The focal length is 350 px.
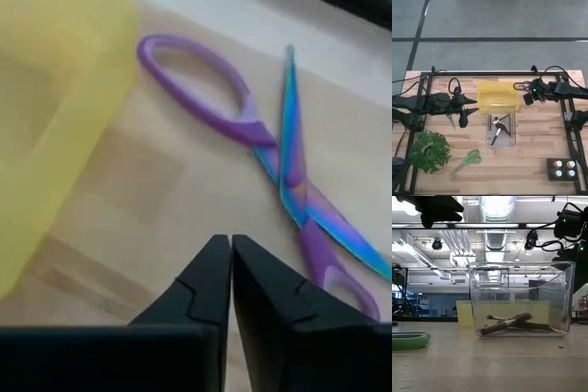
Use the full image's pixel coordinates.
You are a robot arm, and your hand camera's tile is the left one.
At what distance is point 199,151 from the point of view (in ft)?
0.710

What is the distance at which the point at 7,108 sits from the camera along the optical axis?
0.223 meters

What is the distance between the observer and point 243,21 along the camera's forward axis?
0.234 m

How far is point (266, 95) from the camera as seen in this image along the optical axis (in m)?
0.223

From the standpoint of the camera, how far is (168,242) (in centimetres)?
20.6

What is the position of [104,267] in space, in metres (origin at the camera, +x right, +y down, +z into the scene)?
(-0.052, 0.040, 0.203)

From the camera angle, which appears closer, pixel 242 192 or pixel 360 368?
pixel 360 368

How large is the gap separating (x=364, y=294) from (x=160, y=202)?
0.420 ft

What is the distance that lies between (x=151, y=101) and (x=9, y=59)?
97 millimetres

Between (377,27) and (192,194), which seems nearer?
(192,194)

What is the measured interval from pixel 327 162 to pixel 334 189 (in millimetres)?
17

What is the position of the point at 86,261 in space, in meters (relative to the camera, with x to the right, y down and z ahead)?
(-0.062, 0.037, 0.204)

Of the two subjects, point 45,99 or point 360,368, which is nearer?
point 360,368

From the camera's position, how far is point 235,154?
0.709 feet

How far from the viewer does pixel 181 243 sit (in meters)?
0.206

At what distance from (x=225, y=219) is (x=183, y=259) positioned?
0.034 m

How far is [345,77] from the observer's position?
225mm
